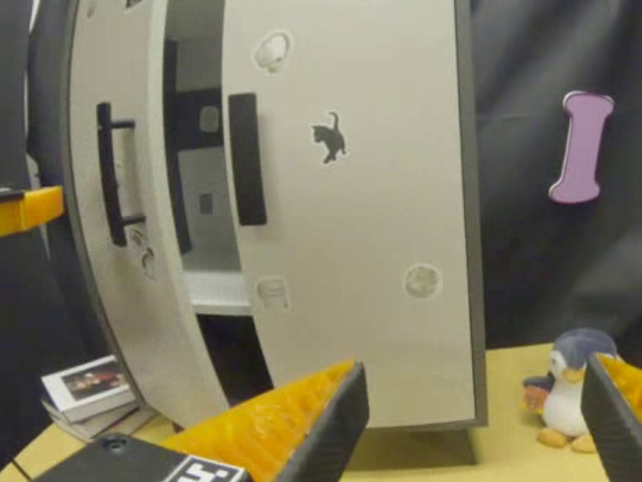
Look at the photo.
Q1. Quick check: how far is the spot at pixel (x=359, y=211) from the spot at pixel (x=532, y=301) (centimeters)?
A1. 79.0 cm

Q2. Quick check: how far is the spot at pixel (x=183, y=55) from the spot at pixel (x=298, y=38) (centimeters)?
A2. 45.4 cm

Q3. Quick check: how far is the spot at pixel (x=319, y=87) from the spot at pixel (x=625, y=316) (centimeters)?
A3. 107.4 cm

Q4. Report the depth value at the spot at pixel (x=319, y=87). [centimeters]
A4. 43.4 cm

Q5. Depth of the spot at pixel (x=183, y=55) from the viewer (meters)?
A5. 0.769 m

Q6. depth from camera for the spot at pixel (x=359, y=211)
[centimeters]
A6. 46.6 cm

